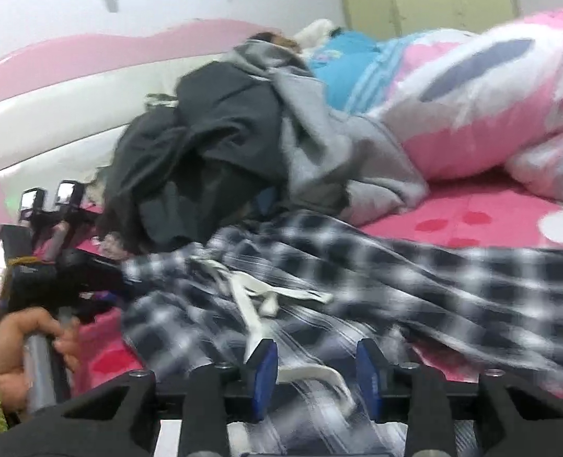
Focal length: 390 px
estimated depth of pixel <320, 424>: 0.221 metres.
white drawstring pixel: <259, 294>
